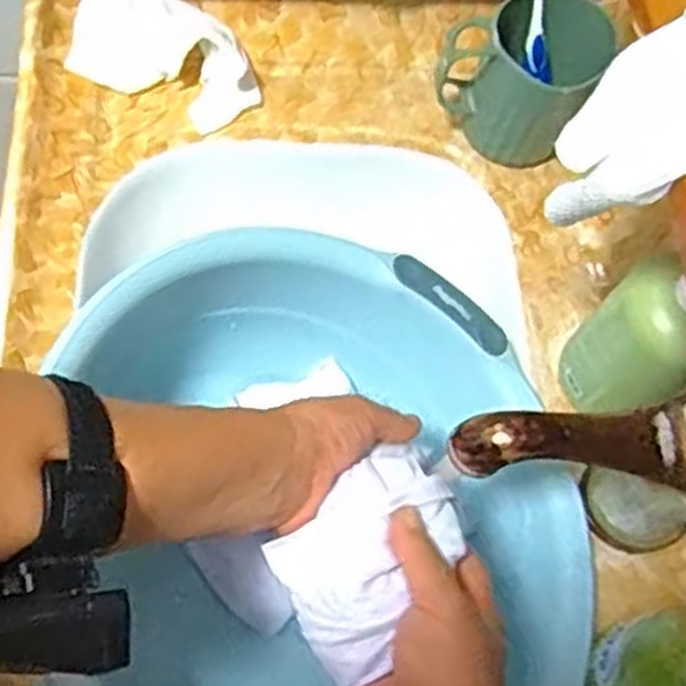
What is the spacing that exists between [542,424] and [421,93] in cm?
37.8

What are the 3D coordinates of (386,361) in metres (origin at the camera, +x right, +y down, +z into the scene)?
(0.031, 0.013, 0.677)

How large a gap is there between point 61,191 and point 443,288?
288mm

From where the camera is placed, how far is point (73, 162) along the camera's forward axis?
26.18 inches

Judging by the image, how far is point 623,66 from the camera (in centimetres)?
41.5

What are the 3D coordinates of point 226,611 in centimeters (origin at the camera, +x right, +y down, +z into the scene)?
(-7.9, 18.0, 60.7)

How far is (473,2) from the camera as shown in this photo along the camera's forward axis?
72.8 cm

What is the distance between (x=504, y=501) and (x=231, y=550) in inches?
7.46

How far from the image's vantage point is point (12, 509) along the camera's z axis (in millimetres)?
318

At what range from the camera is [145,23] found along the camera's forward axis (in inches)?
27.24

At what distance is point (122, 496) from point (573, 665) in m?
0.33

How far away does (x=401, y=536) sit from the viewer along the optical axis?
458 millimetres

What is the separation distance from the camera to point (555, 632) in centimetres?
57.9

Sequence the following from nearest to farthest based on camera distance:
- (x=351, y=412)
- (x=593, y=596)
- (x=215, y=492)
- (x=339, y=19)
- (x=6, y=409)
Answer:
(x=6, y=409) < (x=215, y=492) < (x=351, y=412) < (x=593, y=596) < (x=339, y=19)

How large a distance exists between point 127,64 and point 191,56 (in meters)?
0.05

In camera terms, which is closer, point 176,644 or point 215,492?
point 215,492

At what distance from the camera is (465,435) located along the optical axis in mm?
464

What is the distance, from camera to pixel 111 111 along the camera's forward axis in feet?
2.29

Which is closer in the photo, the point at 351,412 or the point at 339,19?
the point at 351,412

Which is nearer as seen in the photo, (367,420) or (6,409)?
(6,409)

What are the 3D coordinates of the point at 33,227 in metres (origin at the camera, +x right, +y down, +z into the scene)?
(-0.220, -0.082, 0.620)

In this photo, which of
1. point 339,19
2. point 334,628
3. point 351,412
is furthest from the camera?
point 339,19

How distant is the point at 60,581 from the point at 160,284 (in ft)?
0.73
